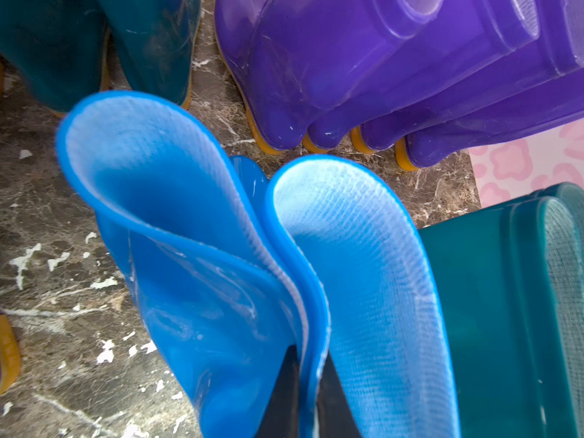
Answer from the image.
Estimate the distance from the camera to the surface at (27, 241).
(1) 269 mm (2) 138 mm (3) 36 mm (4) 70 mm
1
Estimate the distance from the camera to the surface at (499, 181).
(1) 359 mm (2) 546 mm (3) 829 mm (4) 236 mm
2
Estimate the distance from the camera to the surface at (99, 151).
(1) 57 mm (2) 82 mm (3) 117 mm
2
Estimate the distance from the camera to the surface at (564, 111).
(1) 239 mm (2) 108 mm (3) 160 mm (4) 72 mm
1
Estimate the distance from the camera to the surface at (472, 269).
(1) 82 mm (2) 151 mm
2
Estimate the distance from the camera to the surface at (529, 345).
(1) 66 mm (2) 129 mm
2
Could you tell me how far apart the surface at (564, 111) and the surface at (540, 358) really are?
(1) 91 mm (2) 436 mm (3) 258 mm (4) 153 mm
3
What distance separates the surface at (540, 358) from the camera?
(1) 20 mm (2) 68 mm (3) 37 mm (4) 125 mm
4
